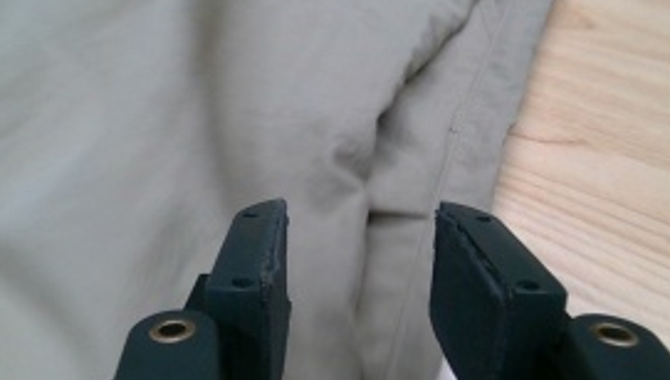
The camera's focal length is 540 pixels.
Seen from the camera, the surface at 567,109 lies at a depth of 19.5 cm.
The z-distance from the camera to the surface at 181,188 is 17.0 cm.
Of the surface at 384,50 and the surface at 236,285, the more remote from the camera is the surface at 384,50.
